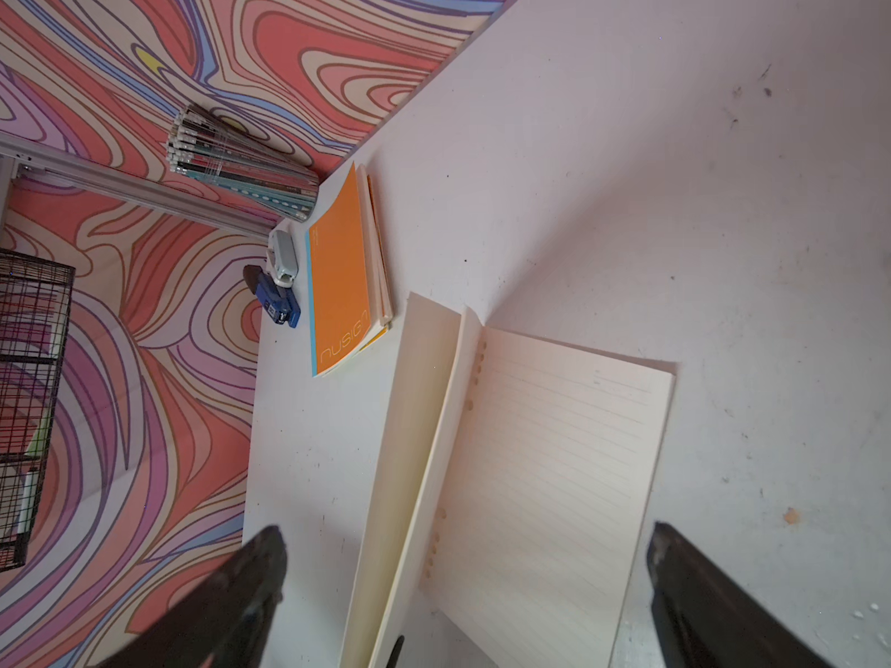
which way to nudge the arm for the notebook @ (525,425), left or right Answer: right
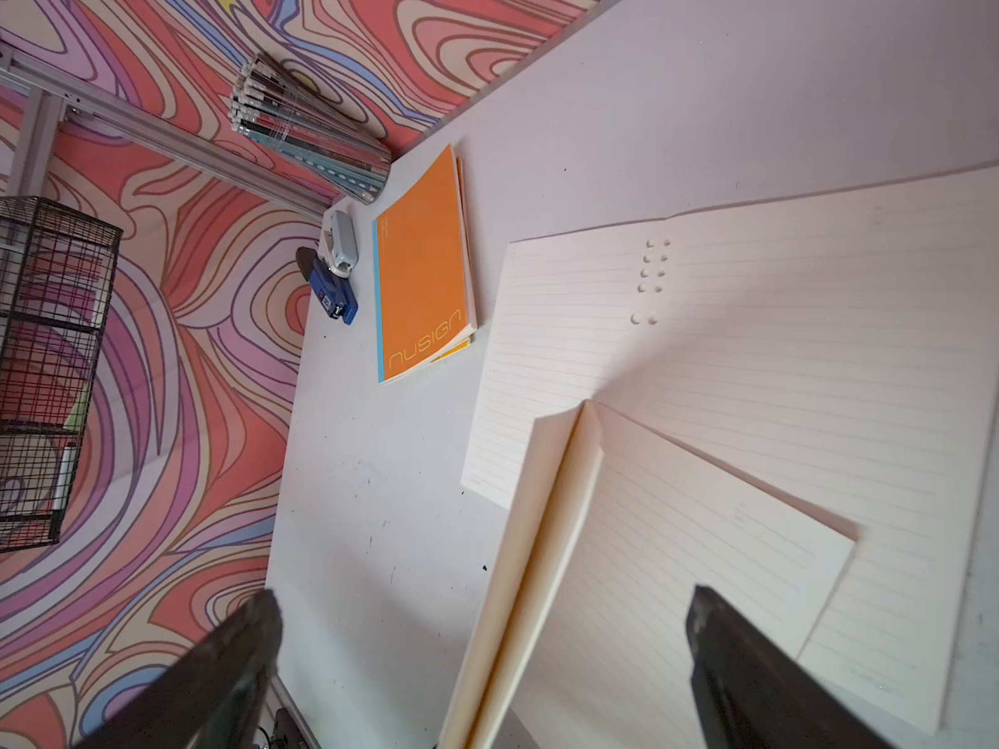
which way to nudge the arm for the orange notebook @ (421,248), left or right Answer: left
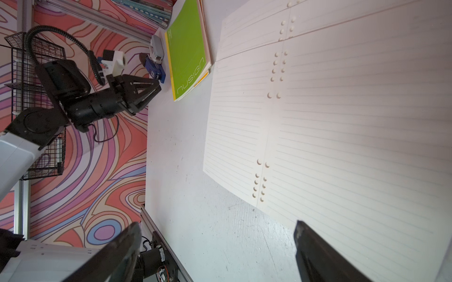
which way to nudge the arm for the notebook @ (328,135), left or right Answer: right
